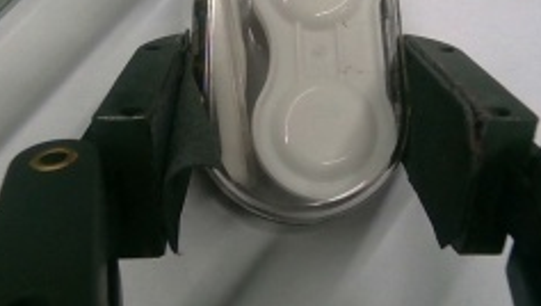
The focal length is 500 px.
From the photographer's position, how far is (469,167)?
79 mm

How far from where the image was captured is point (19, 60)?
109mm

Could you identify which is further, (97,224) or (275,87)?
(275,87)

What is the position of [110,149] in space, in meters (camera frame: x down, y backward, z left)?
(-0.001, -0.076, 0.025)

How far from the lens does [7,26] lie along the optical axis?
110mm

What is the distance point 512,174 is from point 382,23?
38 mm

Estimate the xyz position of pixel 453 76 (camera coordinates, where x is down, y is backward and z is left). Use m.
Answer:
(-0.013, -0.086, -0.032)

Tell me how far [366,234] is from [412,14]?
0.054m

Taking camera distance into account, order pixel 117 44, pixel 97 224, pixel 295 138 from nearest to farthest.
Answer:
pixel 97 224 → pixel 295 138 → pixel 117 44

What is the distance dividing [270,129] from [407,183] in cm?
3.8

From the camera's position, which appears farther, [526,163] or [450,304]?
[450,304]

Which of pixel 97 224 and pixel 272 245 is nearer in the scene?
pixel 97 224

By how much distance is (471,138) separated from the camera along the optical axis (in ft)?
0.253

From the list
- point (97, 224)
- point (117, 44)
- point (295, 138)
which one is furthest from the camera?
point (117, 44)

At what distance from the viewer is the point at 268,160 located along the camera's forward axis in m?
0.087

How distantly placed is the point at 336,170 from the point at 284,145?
0.034ft

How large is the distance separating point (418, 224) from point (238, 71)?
52 mm

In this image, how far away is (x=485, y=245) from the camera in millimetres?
84

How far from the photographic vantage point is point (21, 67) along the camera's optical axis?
10.9 cm

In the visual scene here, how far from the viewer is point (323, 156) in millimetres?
88

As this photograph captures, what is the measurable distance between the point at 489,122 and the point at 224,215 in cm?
5.6

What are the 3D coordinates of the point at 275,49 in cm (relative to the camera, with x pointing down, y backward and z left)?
(-1.9, -8.9, -0.1)

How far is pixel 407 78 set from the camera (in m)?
0.097
